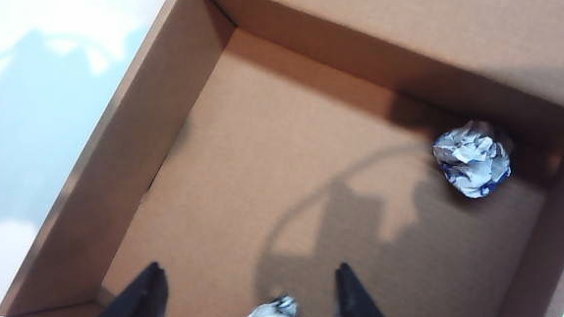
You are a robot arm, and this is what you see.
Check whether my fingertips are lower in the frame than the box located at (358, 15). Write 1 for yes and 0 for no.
1

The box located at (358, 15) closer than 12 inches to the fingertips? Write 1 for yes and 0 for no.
1

